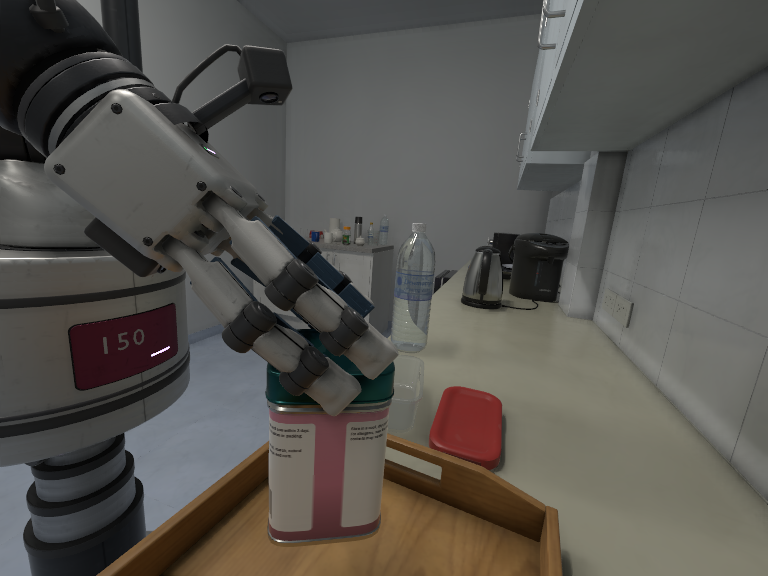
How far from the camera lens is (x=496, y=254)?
125.9cm

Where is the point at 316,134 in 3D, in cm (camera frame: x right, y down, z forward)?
(-72.1, -163.9, 353.7)

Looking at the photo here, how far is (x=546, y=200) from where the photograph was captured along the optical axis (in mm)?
2918

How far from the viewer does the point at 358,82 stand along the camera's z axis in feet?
10.811

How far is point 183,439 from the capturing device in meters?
1.685

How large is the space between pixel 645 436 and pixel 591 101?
65.9 centimetres

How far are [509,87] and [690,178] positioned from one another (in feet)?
8.802

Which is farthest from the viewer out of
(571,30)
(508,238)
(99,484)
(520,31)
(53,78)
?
(520,31)

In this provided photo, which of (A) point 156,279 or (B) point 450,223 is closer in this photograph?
(A) point 156,279

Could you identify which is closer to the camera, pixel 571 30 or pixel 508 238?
pixel 571 30

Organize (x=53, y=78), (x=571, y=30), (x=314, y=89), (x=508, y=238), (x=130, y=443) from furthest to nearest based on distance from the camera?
(x=314, y=89) > (x=508, y=238) > (x=130, y=443) > (x=571, y=30) > (x=53, y=78)

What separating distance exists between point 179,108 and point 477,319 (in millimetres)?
1060

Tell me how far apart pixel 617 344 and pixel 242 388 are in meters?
2.104

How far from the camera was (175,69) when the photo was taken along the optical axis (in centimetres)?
240.9

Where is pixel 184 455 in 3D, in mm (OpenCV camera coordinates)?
(-951, 798, 1578)

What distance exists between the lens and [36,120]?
144mm

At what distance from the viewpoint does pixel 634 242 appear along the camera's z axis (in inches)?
36.89

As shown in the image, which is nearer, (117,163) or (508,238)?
(117,163)

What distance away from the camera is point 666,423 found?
571mm

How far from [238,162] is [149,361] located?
3.046 meters

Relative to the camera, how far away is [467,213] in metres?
3.158

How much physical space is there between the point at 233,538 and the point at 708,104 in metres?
1.057

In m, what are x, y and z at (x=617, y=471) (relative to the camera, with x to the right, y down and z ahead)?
(0.314, 0.247, 0.445)
